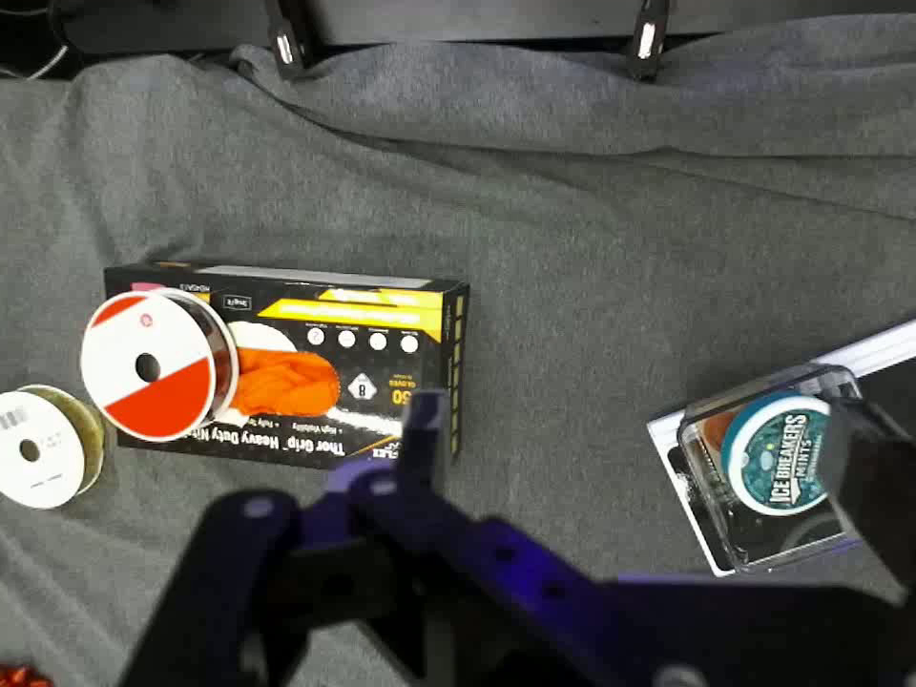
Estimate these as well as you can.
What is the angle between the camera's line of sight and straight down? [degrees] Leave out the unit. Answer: 19
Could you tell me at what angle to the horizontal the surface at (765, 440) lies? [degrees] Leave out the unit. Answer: 17
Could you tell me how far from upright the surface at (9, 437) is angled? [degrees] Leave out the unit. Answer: 82
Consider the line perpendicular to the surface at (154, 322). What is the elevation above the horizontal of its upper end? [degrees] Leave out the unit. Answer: 87
